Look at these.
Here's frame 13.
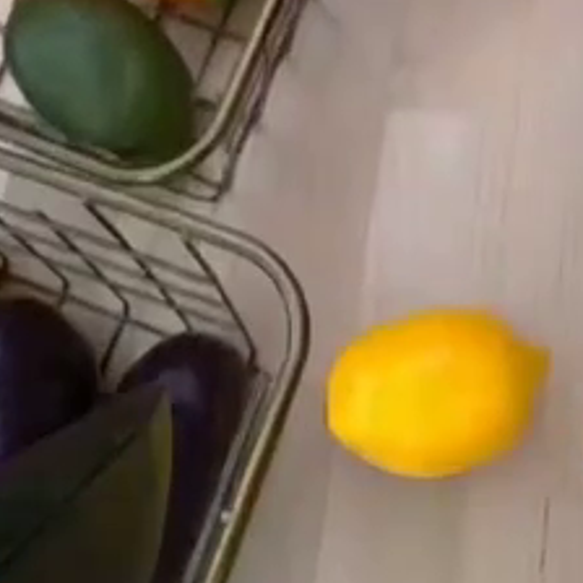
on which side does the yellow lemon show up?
right
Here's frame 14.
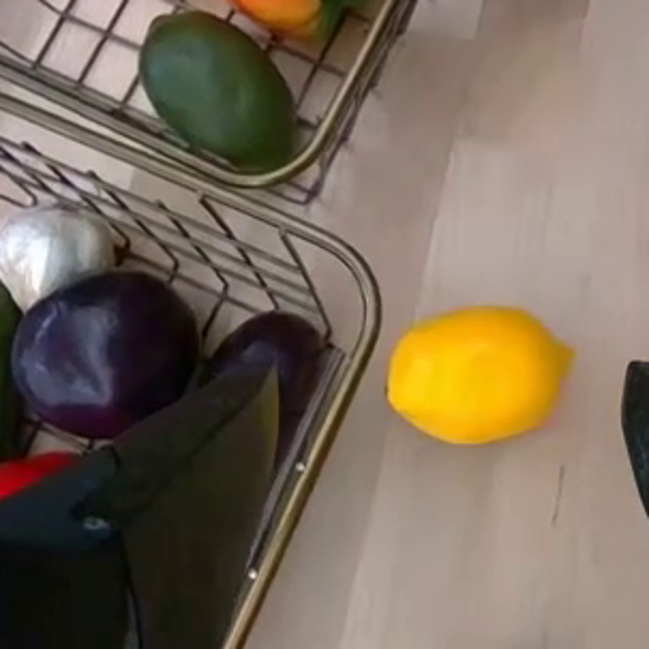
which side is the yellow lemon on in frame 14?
right
